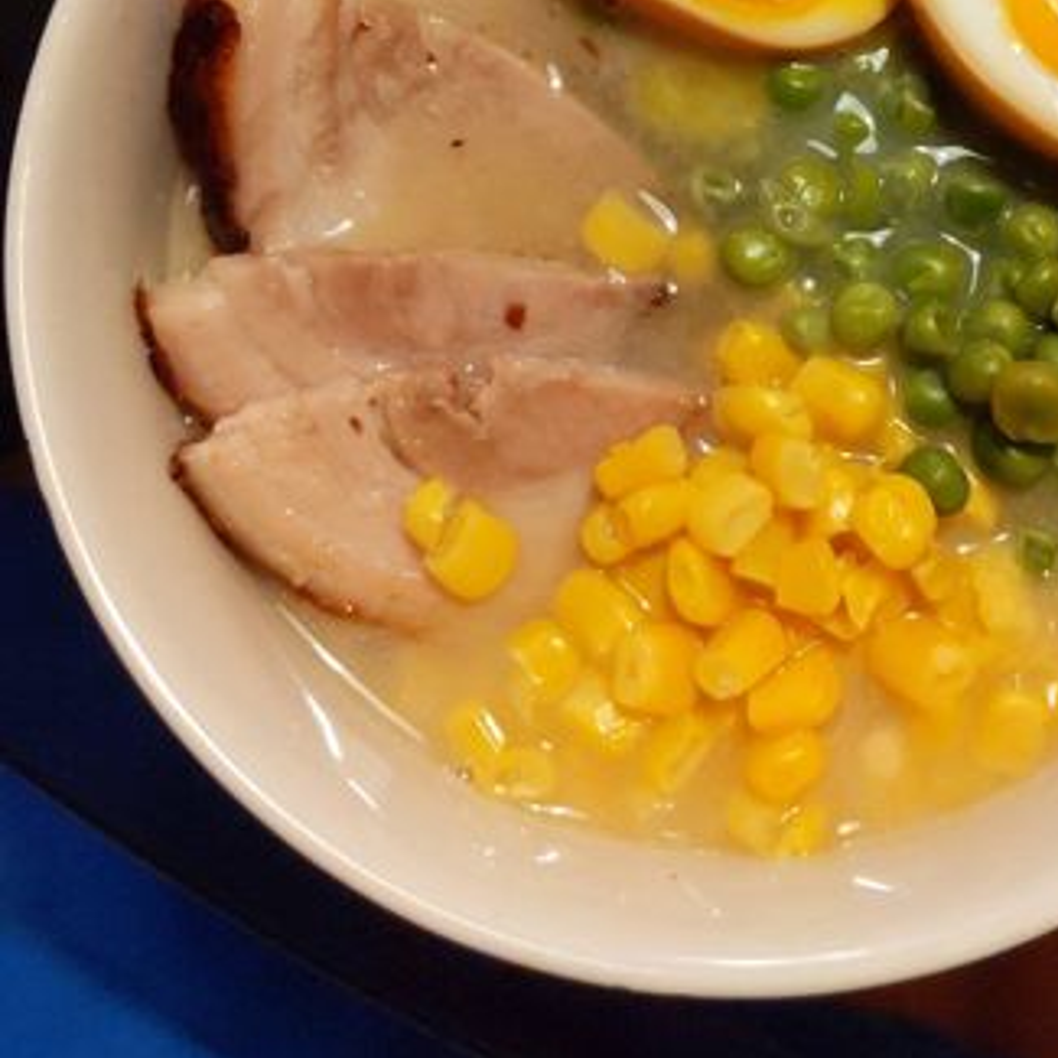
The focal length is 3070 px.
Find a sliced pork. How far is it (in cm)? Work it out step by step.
Location: (372, 320)
Opposite edges: (144, 333), (659, 294)
Apparent size = √((659 - 144)² + (333 - 294)²) = 516 px
True size ≈ 6.6 cm
Distance = focal length · true size / apparent size = 3070 · 6.6 / 516 = 39.3 cm
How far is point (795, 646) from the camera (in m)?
0.388
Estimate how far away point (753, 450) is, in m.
0.389
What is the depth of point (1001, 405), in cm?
38.7
